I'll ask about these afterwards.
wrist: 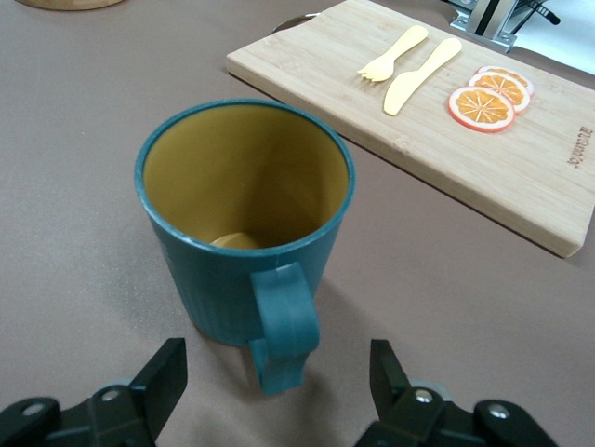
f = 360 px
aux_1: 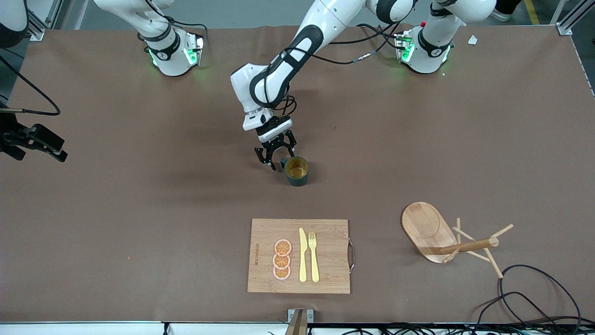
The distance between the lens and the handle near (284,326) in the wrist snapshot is eleven centimetres.
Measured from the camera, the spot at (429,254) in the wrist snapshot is twenty-four centimetres away.
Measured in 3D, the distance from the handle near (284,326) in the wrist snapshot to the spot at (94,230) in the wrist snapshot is seventeen centimetres.
